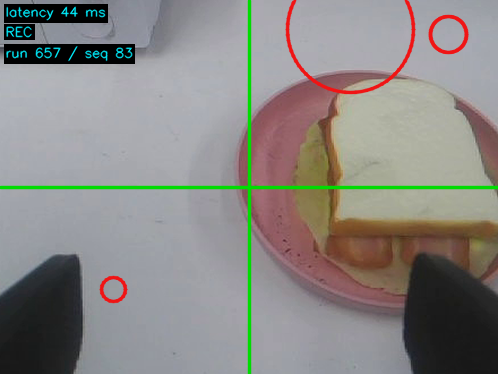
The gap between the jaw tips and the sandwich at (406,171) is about 0.283m.
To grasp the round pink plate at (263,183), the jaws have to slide right.
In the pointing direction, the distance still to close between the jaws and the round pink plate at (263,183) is 0.292m.
